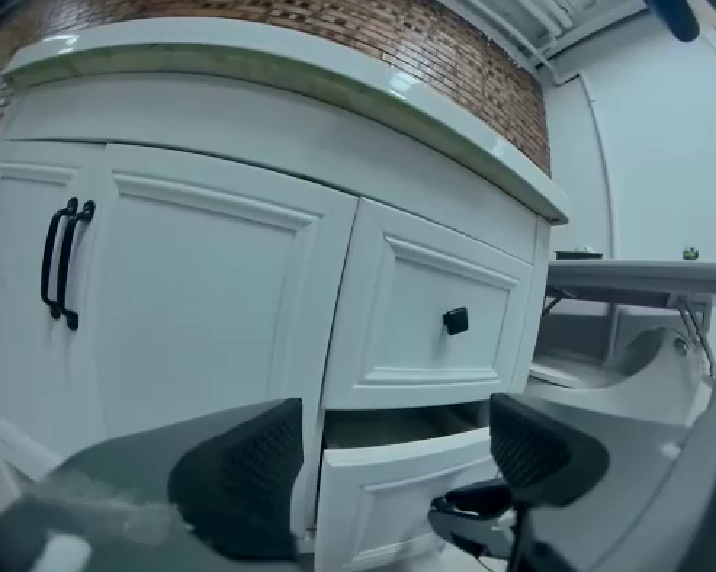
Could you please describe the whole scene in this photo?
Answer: A white cabinet with panelled doors, drawers and black handles stands in front of a brick-patterned wall. The lower drawer on the right is partly open, and the dark jaws of a gripper are visible in the foreground. To the right there is a pale table-like surface with a few small items on it, near a plain light wall.
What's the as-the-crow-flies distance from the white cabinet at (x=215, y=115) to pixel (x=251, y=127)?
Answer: 3.7 cm
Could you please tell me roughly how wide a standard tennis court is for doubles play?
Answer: A standard doubles tennis court is about 10.97 metres (36 feet) wide.
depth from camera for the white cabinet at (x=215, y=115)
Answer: 15.2 cm
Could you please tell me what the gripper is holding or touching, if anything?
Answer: The gripper doesn't appear to be holding anything between its jaws, though it's unclear whether its right jaw is touching the dark drawer handle beside it.
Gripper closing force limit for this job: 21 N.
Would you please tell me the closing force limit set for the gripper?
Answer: 21 N
